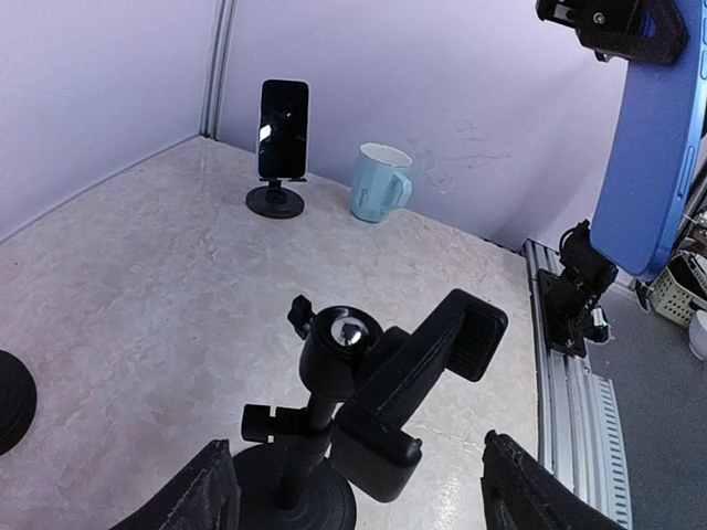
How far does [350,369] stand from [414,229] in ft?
1.803

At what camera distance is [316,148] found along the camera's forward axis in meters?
0.783

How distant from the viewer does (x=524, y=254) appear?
72.8 cm

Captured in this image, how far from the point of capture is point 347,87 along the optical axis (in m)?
0.695

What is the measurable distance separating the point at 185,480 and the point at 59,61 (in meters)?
0.584

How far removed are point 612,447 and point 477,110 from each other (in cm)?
58.1

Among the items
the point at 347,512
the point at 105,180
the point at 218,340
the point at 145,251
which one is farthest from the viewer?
the point at 105,180

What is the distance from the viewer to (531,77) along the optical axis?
0.581 meters

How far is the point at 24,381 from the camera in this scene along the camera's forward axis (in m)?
0.253

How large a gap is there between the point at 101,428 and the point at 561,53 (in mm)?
810

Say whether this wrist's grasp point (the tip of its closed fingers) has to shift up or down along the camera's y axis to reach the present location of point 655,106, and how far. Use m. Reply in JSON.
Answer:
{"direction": "up", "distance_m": 0.112}

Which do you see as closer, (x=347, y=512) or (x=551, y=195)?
(x=347, y=512)

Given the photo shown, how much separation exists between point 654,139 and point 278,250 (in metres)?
0.459

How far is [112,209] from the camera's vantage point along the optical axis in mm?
491

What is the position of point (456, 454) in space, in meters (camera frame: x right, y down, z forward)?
(0.097, 0.180, 0.335)

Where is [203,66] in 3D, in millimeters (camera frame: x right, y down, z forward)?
(-317, -417, 704)

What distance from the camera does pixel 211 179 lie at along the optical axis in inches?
24.55

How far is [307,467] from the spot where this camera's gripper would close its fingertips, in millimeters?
125

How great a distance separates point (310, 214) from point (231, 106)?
0.383 m

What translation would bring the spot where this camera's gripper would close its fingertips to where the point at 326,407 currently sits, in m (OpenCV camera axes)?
(-0.013, 0.007, 0.057)

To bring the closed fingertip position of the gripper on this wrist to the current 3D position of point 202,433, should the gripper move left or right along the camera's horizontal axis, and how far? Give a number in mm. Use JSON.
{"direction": "left", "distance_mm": 130}

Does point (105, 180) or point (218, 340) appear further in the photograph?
point (105, 180)

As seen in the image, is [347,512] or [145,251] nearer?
[347,512]

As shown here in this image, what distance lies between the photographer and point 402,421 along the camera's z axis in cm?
11.1

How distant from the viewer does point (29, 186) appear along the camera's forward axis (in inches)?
16.45

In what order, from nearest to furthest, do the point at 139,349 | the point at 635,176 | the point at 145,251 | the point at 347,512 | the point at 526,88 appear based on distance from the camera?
1. the point at 635,176
2. the point at 347,512
3. the point at 139,349
4. the point at 145,251
5. the point at 526,88

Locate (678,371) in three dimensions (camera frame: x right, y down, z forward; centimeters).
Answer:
(58.5, 19.1, 51.6)
